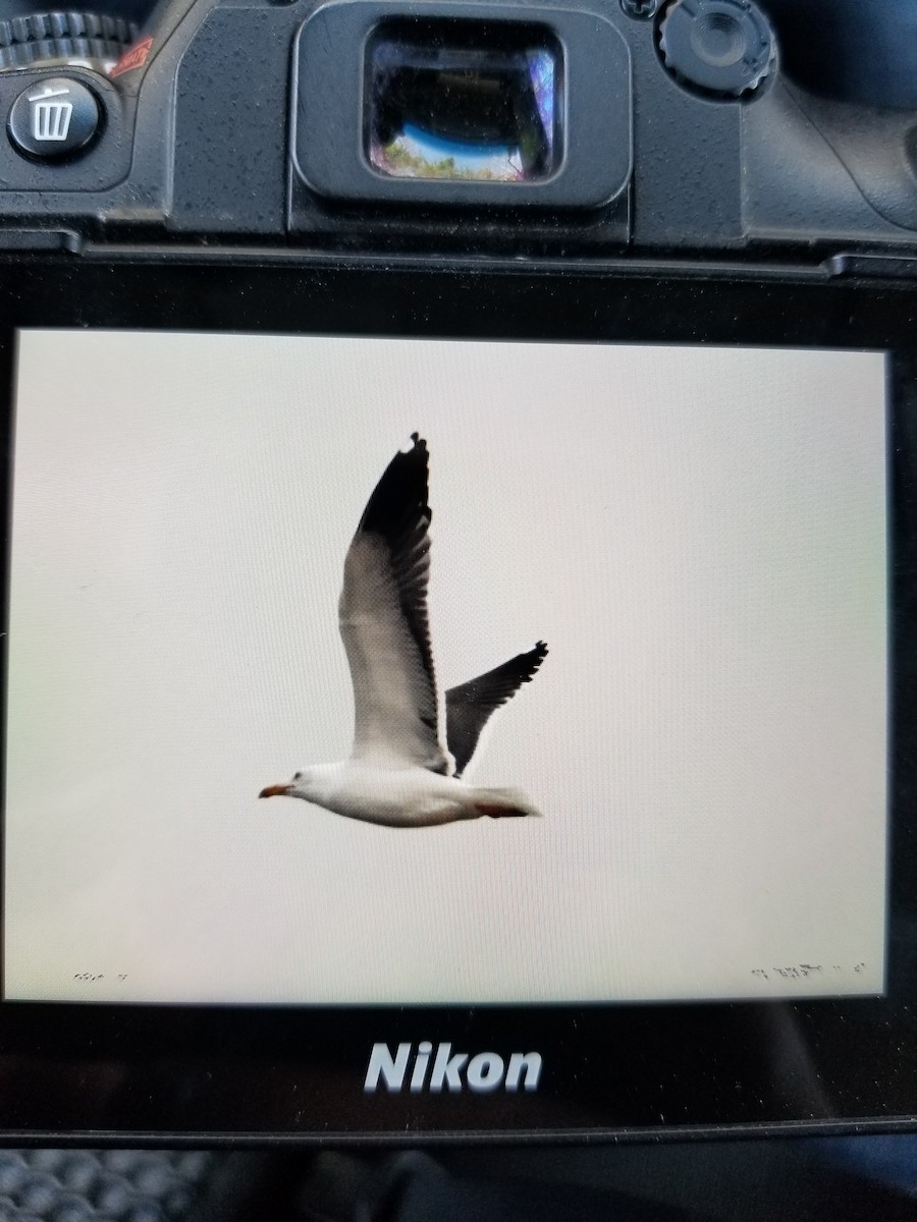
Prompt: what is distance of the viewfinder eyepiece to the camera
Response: 11.4 centimeters

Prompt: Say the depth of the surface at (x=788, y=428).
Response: 11.2 centimeters

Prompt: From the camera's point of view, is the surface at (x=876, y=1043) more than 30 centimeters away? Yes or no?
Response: no

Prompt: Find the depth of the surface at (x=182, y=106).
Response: 11.0 centimeters

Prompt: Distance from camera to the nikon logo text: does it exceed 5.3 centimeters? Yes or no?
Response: yes

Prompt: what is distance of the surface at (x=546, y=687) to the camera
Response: 11.1 centimeters

